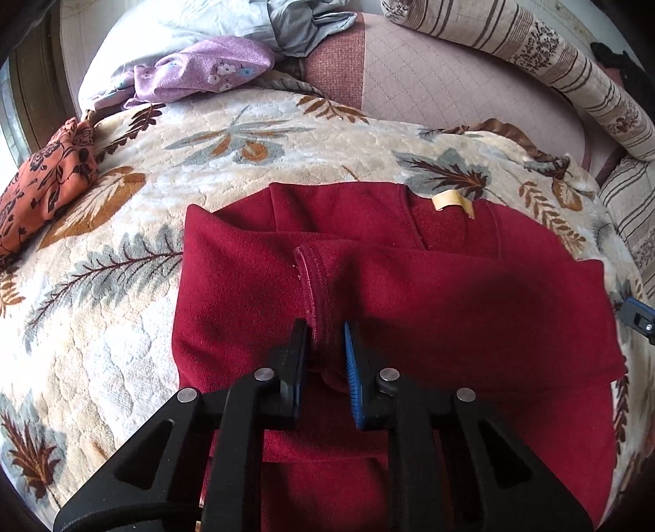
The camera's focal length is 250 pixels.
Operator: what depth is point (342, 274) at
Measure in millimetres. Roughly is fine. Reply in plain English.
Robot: Point (342, 274) is at a depth of 127 millimeters.
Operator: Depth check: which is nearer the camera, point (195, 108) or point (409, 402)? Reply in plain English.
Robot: In this photo, of point (195, 108) and point (409, 402), the one closer to the camera is point (409, 402).
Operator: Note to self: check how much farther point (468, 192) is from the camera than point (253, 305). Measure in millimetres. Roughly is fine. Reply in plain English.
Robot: Depth-wise, point (468, 192) exceeds point (253, 305) by 128 millimeters.
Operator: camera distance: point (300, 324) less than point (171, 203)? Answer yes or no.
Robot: Yes.
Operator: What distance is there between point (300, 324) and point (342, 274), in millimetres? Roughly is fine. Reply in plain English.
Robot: The estimated distance from point (342, 274) to point (300, 324) is 34 millimeters.
